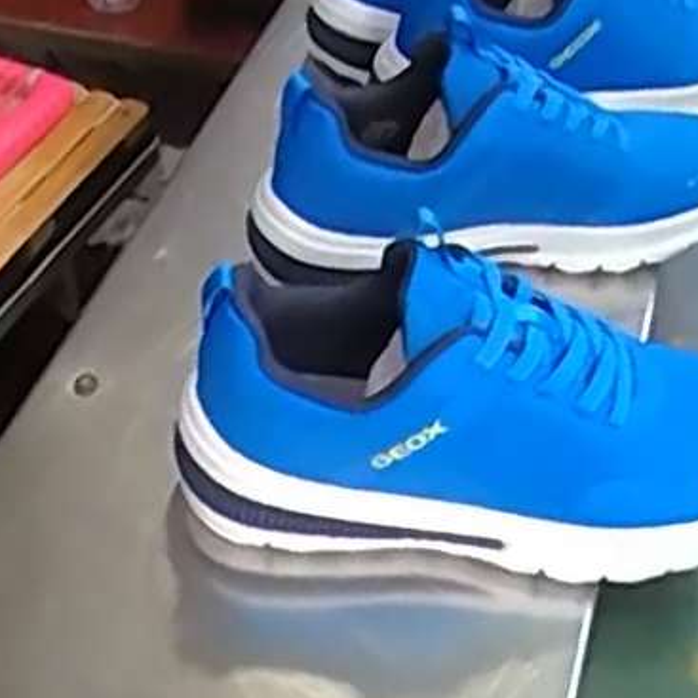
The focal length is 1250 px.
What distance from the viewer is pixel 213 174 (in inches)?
30.15

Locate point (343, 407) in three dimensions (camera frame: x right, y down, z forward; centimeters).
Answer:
(-0.2, 2.2, 46.6)

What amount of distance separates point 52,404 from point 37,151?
552 millimetres

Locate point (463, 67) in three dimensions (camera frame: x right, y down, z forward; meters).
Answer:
(0.051, -0.126, 0.570)

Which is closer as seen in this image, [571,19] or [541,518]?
[541,518]

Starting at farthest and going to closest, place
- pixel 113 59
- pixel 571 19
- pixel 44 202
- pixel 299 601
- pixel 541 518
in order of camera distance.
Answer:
1. pixel 113 59
2. pixel 44 202
3. pixel 571 19
4. pixel 299 601
5. pixel 541 518

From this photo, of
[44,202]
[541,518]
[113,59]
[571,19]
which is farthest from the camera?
[113,59]

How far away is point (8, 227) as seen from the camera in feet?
3.25

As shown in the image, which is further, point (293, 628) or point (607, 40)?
point (607, 40)

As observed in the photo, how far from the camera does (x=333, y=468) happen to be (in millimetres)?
477

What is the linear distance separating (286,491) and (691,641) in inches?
7.33

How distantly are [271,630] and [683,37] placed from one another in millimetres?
396

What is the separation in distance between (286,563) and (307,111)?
0.645 feet

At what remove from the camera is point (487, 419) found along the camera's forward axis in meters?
0.47

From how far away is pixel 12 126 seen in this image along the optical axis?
3.538ft

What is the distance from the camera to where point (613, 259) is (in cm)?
63.4

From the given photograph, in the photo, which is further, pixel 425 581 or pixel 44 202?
pixel 44 202

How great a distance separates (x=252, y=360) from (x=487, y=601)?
0.15 metres

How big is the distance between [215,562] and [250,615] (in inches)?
1.44

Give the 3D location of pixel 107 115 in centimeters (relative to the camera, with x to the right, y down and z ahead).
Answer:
(-21.3, -20.6, 109.4)

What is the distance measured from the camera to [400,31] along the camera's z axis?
0.68 metres

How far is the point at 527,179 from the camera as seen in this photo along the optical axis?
23.61 inches

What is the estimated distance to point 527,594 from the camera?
1.696ft
